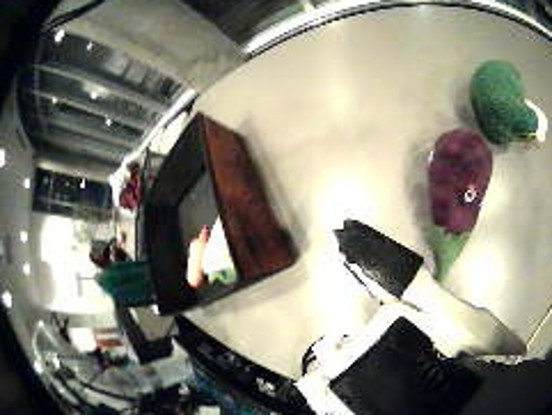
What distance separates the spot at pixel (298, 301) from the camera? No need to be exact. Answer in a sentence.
From the look of it, the spot at pixel (298, 301) is 0.30 m from the camera.

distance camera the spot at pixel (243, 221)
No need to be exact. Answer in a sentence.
The distance between the lens and the spot at pixel (243, 221) is 0.27 m.

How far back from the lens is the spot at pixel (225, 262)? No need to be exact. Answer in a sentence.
The spot at pixel (225, 262) lies at roughly 0.37 m from the camera.

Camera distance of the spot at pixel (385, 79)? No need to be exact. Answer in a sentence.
The z-distance from the camera to the spot at pixel (385, 79) is 0.24 m.

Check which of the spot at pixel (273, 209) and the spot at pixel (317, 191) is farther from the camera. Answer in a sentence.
Of the spot at pixel (273, 209) and the spot at pixel (317, 191), the one with the larger depth is the spot at pixel (273, 209).

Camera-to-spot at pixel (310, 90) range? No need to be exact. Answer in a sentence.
Relative to the camera, the spot at pixel (310, 90) sits at a depth of 0.34 m.

